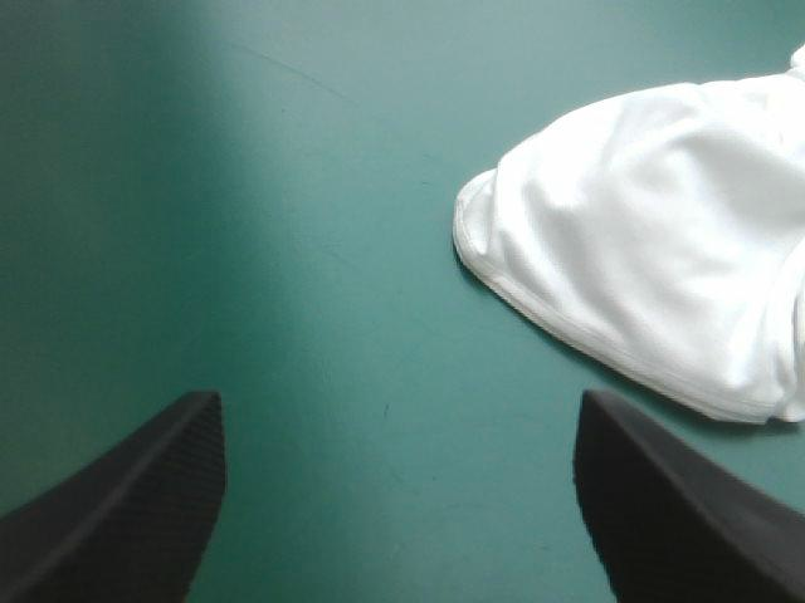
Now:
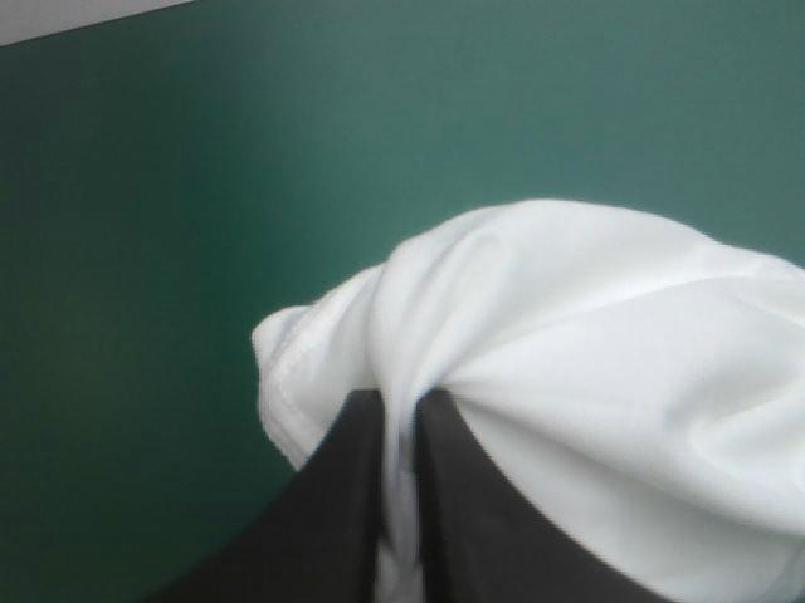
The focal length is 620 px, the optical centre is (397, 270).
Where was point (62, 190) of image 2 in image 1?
[33, 23]
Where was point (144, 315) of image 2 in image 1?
[85, 82]
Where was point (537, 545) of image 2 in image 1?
on the gripper
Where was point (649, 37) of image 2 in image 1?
out of view
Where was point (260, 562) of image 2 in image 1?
on the gripper
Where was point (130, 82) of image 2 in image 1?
out of view
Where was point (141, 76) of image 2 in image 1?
out of view
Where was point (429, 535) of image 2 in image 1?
on the gripper
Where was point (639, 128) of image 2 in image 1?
out of view
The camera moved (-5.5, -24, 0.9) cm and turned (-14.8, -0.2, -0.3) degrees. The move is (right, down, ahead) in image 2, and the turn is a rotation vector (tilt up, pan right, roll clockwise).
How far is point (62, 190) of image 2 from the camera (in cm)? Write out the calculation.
Same point in image 1: (33, 23)
Lens distortion: small
Without the rotation = (33, 23) rotated by (14.8, 0.2, 0.3) degrees = (-19, -191)
Shift in y = -191 - 190 = -381 px
Pixels from centre = -191 - 270 = -461 px
Depth = (focal length · move down - pixels from centre · move ahead) / shift = (620 · (-24) - (-461) · 0.9) / (-381) = (-14880 - (-414.9)) / (-381) = -14465.1 / (-381) = 38.0 cm
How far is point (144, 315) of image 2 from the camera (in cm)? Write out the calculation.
Same point in image 1: (85, 82)
Lens distortion: small
Without the rotation = (85, 82) rotated by (14.8, 0.2, 0.3) degrees = (51, -114)
Shift in y = -114 - 315 = -429 px
Pixels from centre = -114 - 270 = -384 px
Depth = (focal length · move down - pixels from centre · move ahead) / shift = (620 · (-24) - (-384) · 0.9) / (-429) = (-14880 - (-345.6)) / (-429) = -14534.4 / (-429) = 33.9 cm
